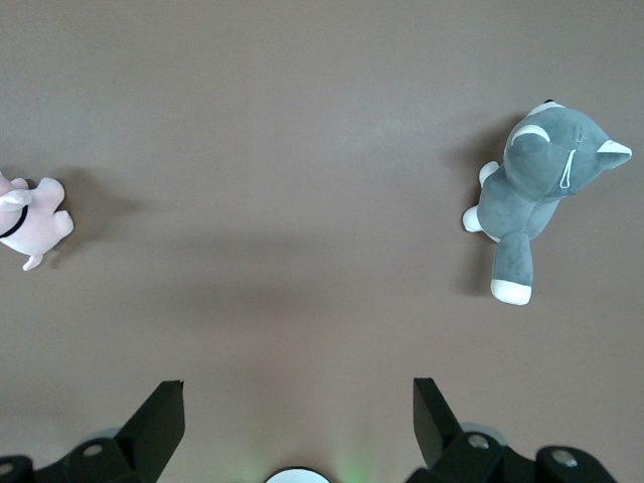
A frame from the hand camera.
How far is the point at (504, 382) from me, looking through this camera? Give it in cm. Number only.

66.9

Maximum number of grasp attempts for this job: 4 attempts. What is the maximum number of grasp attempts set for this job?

4 attempts

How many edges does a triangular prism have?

Nine edges

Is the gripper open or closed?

It is open

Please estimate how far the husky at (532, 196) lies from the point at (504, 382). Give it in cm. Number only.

34.7

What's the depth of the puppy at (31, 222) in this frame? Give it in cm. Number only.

56.7

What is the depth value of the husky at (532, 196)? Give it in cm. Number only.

50.3

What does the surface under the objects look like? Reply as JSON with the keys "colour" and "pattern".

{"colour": "greyish beige", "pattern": "plain"}

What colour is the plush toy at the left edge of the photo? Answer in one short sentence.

The plush toy at the left edge is pale pink.

